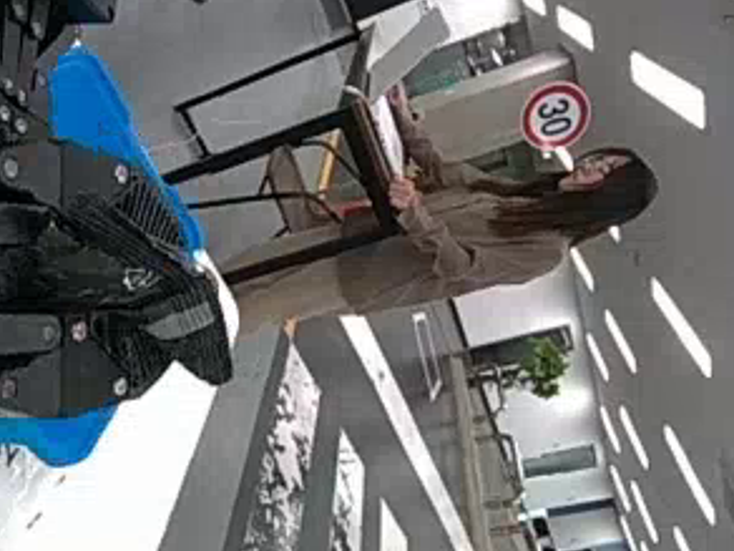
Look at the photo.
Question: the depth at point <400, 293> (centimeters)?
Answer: 161 cm

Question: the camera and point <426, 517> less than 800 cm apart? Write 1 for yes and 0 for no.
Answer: 1

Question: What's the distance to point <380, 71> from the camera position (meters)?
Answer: 1.44 m

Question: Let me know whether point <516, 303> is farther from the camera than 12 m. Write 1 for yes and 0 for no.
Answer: 0

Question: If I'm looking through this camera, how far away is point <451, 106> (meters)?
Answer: 4.81 m

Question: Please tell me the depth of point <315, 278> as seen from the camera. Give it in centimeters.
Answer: 165 cm

